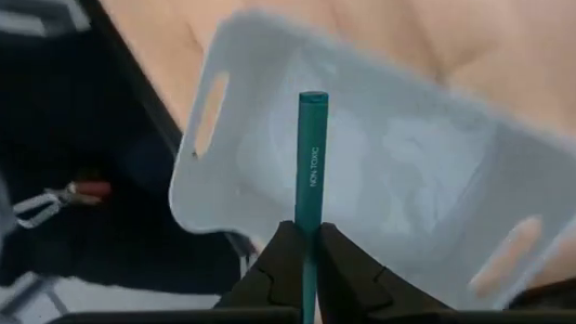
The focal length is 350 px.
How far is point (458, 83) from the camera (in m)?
0.22
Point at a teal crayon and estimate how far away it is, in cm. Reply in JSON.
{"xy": [313, 164], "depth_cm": 9.3}
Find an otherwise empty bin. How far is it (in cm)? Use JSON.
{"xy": [392, 154], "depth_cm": 24.8}
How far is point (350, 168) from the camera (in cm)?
26.1
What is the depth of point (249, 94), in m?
0.26
